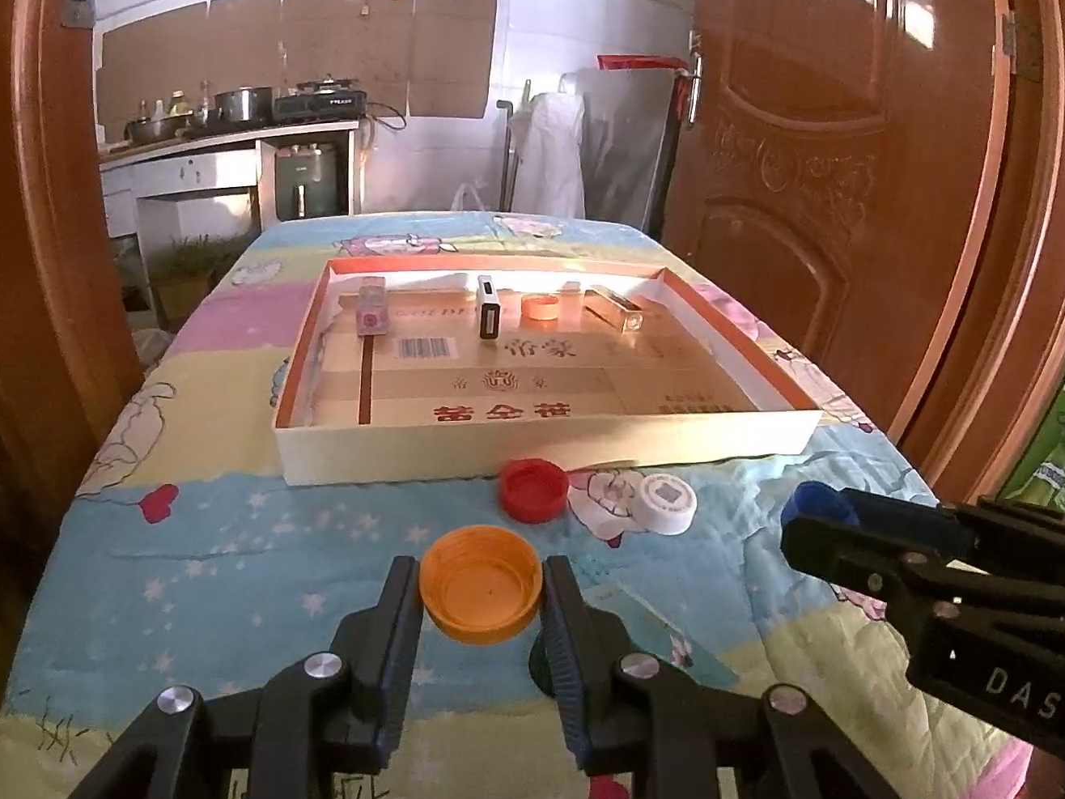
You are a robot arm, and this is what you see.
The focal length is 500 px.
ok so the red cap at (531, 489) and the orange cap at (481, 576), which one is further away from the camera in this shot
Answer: The red cap, it's more distant.
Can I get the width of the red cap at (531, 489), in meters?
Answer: That'd be about 0.031m.
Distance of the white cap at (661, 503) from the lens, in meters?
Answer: 0.210m.
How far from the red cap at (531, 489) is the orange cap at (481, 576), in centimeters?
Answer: 10.4cm
